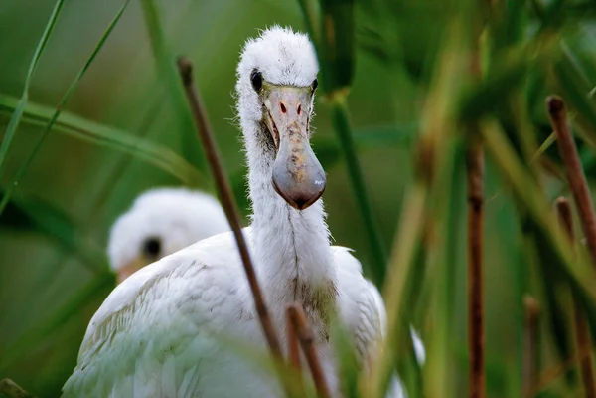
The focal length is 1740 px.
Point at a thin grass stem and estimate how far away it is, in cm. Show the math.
Location: (228, 209)
Edge pixels: (181, 57), (288, 391)
Apparent span = √((288 − 181)² + (391 − 57)²) = 351 px
Physical span ≈ 25.0 cm
Depth = focal length × physical span ÷ apparent span = 1740 × 25.0 ÷ 351 = 123.9 cm
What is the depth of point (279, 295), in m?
1.75
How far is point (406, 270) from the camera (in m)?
1.25
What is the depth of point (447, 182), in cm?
125.9
